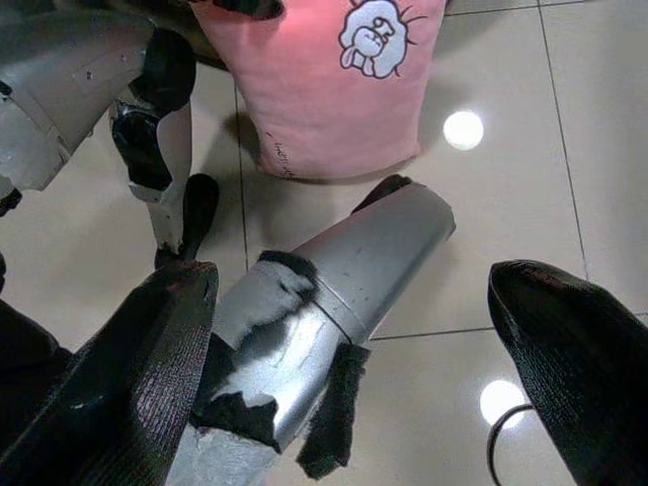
- Where along the depth axis is the spot at (156, 357), counting from the camera?
- About 0.067 m
- Estimate how far from the lens the spot at (611, 367) is.
- About 0.063 m
- How far away from the viewer does the spot at (83, 71) sit?
- About 0.327 m
- Could you estimate how far the spot at (419, 253) is from the camera?
- About 0.263 m
- Pick the farther one: the spot at (515, 347) or the spot at (509, 241).
- The spot at (509, 241)
